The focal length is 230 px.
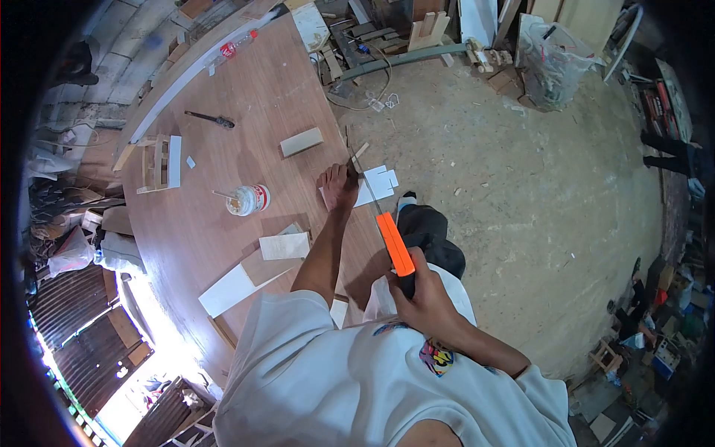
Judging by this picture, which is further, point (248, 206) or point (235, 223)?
point (235, 223)

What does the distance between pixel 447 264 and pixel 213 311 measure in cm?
88.4

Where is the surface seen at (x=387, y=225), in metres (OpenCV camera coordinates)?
(0.025, -0.008, 0.327)

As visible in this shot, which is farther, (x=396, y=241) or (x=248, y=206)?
(x=248, y=206)

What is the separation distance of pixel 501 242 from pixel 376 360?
1.459 meters

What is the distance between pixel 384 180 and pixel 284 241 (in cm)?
31.5

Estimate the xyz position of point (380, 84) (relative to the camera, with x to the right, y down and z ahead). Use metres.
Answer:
(0.064, -0.903, 1.198)

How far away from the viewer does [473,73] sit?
1125 mm

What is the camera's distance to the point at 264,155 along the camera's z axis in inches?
23.81

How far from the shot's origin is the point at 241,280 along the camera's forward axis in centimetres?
67.3

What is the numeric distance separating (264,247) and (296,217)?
0.419 ft

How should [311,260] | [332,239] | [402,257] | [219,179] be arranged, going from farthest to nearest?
[219,179] → [332,239] → [311,260] → [402,257]

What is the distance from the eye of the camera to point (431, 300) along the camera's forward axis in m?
0.268

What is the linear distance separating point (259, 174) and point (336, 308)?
1.561ft

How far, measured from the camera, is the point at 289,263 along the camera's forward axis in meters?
0.630

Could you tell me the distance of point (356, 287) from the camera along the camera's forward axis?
0.671m

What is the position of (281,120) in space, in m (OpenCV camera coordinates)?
(-0.260, -0.326, 0.579)

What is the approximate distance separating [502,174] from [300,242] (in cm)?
132.1

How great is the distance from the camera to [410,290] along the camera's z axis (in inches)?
11.41

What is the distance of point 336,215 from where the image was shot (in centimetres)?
53.5

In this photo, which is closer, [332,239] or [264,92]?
[332,239]

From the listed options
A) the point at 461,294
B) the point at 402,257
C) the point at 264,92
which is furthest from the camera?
the point at 264,92

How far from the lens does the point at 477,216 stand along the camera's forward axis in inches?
53.12
